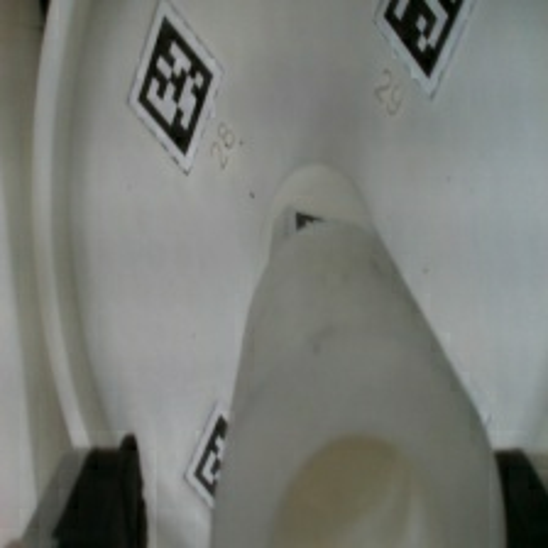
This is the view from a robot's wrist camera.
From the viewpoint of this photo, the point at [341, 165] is 14.2 cm away.
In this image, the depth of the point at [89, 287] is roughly 15.3 cm.
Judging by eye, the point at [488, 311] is 14.8 cm from the camera.
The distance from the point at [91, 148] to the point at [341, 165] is 9.3 cm.
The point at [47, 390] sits 14.9 cm from the camera.
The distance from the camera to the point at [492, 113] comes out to 13.6 cm.
